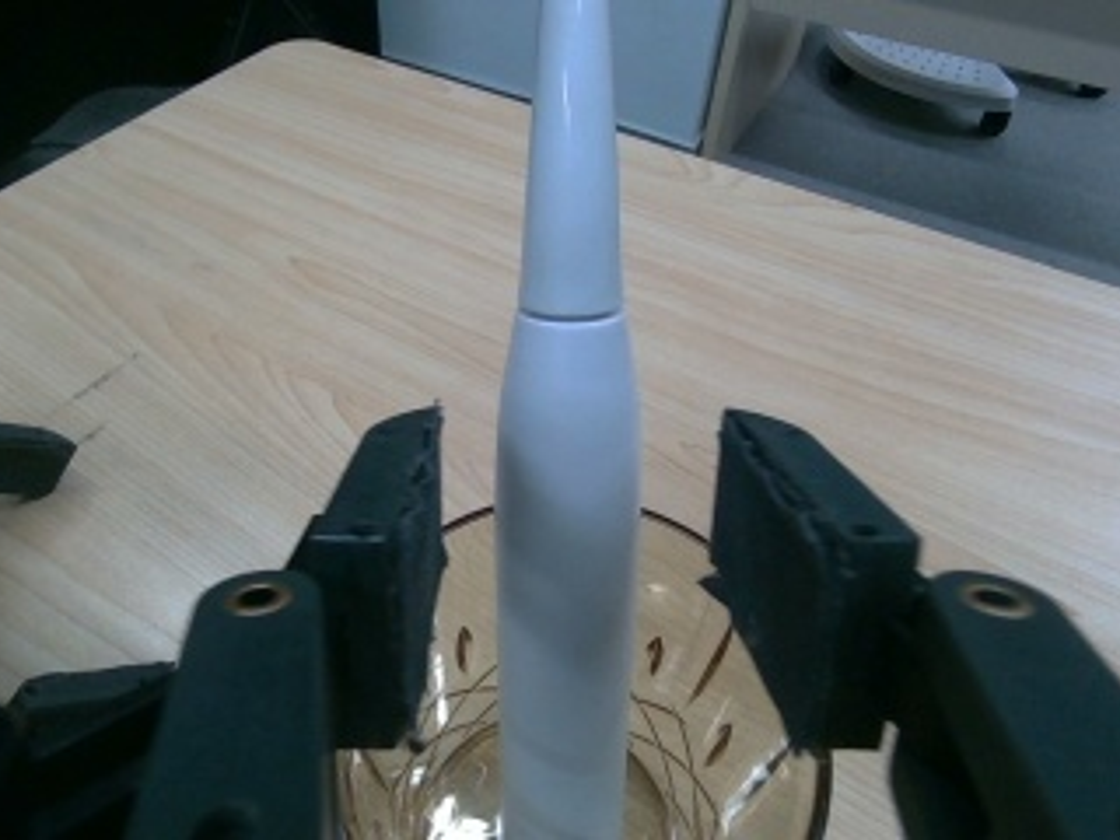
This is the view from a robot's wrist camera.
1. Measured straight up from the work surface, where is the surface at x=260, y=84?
Its height is 0 mm.
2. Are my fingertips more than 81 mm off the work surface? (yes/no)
yes
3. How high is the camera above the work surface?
The camera is at 220 mm.
